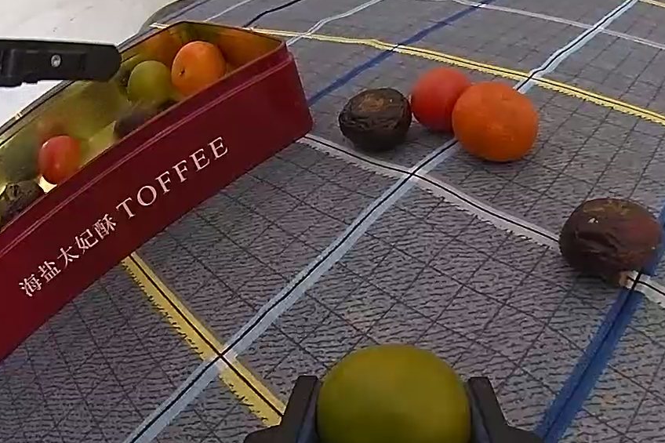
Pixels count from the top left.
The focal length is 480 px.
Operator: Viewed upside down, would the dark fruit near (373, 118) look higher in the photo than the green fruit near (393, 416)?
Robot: no
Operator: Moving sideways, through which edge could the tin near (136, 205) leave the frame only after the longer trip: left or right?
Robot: right
